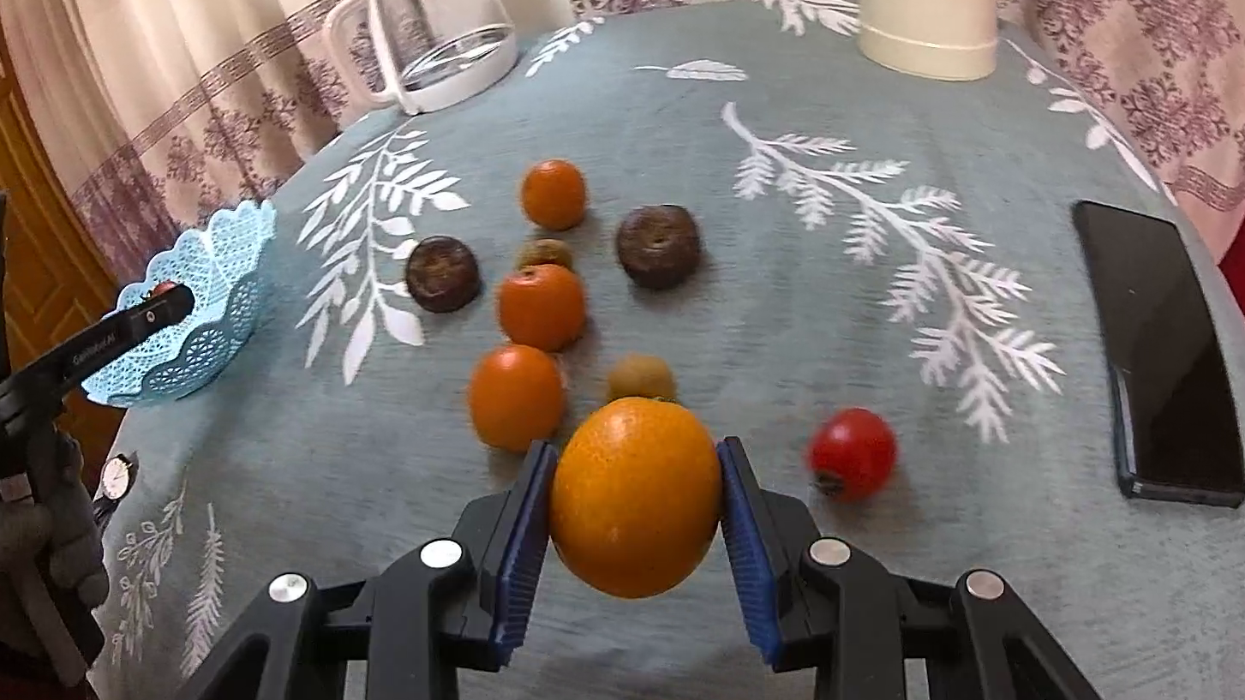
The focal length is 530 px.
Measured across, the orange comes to 34 mm.
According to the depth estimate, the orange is 94 mm from the camera.
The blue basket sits 347 mm from the camera.
